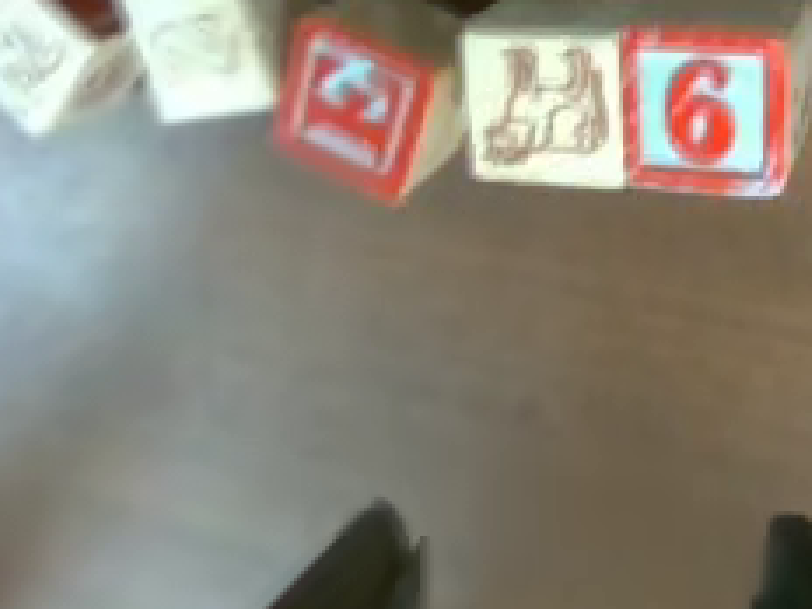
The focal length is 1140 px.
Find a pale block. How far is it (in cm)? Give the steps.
Location: (544, 36)
Edge pixels: (468, 87), (622, 93)
Size in the image = √((622 − 468)² + (93 − 87)²) = 154 px
True size ≈ 2.9 cm
Distance = focal length × true size / size in the image = 1140 × 2.9 / 154 = 21.5 cm
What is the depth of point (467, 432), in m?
0.281
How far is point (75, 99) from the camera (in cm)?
24.8
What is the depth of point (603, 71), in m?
0.200
